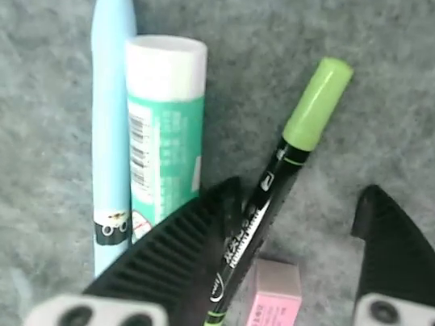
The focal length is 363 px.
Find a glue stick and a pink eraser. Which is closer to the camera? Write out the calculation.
Glue stick: pixel (162, 124), depth ≈ 9.0 cm
Pink eraser: pixel (270, 294), depth ≈ 11.5 cm
Compare the depths: 9.0 < 11.5
Closer to the camera: glue stick
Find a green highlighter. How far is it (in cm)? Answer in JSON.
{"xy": [311, 112], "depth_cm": 9.7}
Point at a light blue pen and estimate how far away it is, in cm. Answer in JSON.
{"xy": [109, 100], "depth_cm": 9.5}
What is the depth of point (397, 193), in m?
0.112
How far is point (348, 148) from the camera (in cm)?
10.7
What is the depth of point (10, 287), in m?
0.135
